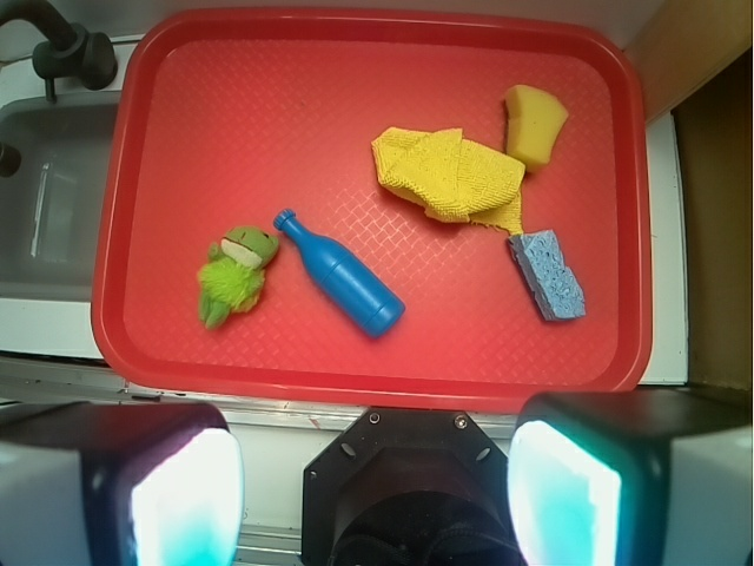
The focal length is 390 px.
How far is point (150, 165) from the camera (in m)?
0.306
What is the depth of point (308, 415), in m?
0.288
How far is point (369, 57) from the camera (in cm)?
31.1
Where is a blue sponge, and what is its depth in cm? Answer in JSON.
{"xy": [546, 275], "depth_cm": 26.9}
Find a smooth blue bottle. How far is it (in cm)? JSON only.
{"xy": [339, 275], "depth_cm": 27.0}
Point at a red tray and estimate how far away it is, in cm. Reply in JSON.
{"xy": [200, 94], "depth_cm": 31.0}
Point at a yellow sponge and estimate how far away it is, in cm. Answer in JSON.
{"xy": [535, 124], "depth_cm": 28.0}
